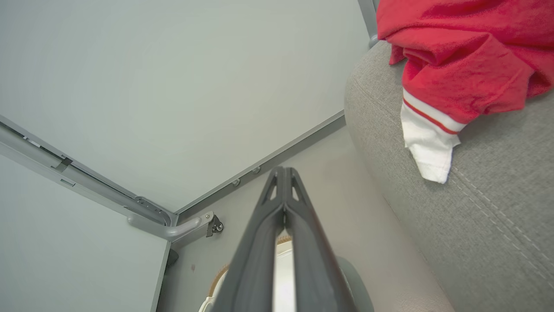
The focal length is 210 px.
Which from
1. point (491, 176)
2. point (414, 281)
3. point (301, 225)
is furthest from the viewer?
point (414, 281)

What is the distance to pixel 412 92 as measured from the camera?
0.180 meters

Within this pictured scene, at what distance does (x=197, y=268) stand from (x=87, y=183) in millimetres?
466

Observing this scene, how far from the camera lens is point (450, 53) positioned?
0.148m

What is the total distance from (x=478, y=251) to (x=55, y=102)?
885mm

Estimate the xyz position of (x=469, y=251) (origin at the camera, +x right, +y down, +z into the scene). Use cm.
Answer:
(15.3, 7.6, 16.2)

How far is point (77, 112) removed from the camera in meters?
0.582

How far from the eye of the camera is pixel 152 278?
0.666 metres

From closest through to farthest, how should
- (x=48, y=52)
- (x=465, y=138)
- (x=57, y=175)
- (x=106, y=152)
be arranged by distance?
(x=465, y=138) → (x=48, y=52) → (x=57, y=175) → (x=106, y=152)

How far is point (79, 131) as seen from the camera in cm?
61.7

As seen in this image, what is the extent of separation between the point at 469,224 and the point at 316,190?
499 mm

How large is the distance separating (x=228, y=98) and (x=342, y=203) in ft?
1.456

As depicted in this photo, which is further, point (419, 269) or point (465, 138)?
point (419, 269)

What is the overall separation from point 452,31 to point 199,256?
877 mm

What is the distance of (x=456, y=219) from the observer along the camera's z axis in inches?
6.73

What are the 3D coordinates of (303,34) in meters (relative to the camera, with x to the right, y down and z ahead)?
(0.070, -0.315, 0.552)

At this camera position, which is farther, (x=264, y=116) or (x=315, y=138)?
(x=315, y=138)

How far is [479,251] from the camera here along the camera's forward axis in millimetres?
154

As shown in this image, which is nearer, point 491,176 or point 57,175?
point 491,176

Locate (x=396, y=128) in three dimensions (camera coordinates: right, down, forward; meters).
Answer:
(0.138, -0.031, 0.243)

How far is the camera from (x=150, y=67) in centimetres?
54.6

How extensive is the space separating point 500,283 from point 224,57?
0.622 m

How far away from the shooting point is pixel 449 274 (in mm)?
200
